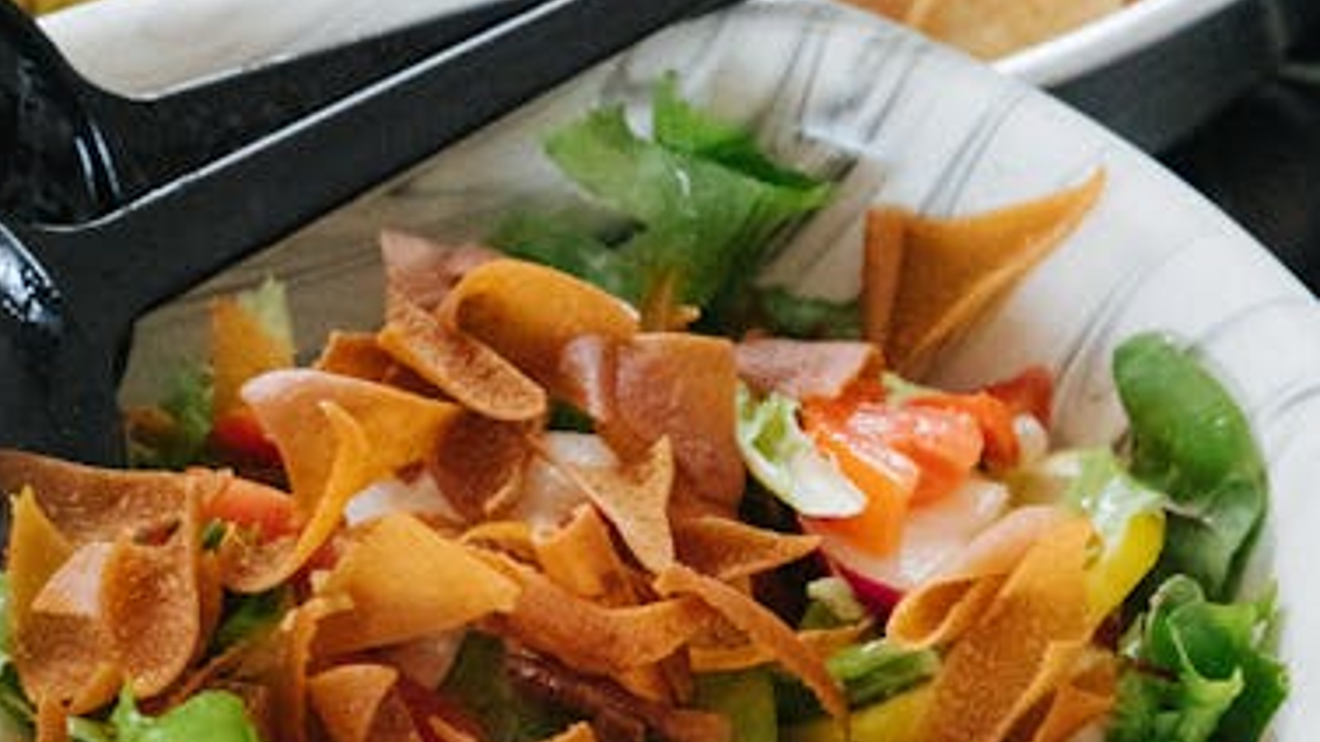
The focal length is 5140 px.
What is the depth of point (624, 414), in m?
0.731
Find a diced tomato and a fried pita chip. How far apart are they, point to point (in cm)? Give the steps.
Diced tomato: at (908, 453), depth ≈ 73.3 cm
Fried pita chip: at (957, 267), depth ≈ 77.8 cm
Offset across the image ≈ 2.9 cm
Depth offset = 77.8 − 73.3 = 4.5 cm
Straight-line distance = √(offset across the image² + depth offset²) = √(2.9² + 4.5²) = 5.4 cm
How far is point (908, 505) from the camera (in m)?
0.727
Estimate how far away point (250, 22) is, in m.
0.791
